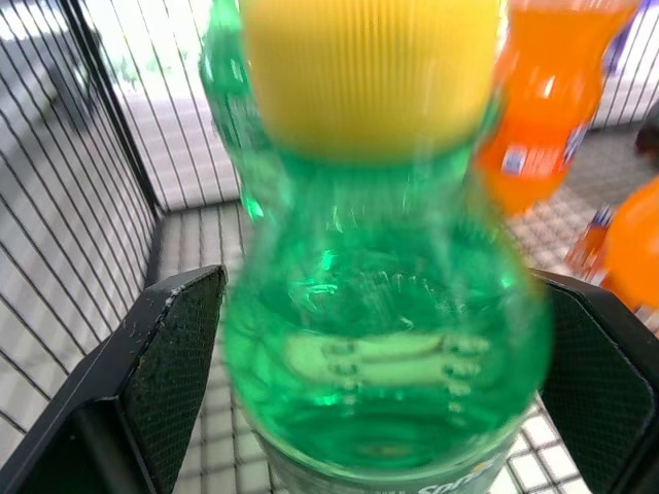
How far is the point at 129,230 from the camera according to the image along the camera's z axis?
0.274 metres

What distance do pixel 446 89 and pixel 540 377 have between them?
56 millimetres

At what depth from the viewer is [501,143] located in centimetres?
21.1

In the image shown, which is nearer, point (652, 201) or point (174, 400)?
point (174, 400)

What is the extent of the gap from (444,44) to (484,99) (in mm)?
12

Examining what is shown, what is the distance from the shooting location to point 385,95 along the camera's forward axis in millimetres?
69

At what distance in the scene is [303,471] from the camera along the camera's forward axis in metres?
0.074

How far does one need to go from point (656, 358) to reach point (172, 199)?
290mm

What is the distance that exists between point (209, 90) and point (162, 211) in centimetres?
13.2

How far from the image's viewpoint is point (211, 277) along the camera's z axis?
94 mm

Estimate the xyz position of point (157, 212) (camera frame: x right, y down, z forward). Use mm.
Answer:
(-122, -26, 287)

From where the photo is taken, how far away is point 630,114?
0.375m

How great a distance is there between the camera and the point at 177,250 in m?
0.260

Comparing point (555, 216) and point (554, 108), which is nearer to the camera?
point (554, 108)

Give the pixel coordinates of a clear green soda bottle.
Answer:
(386,350)

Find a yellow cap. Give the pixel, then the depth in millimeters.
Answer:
(367, 73), 67 millimeters

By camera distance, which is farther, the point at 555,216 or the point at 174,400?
the point at 555,216

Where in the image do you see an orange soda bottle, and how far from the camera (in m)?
(542,114), 0.196 m

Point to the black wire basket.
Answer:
[93,206]

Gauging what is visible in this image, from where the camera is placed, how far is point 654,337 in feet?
0.213

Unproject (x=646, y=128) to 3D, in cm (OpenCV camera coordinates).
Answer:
(26.3, -10.0, 33.1)
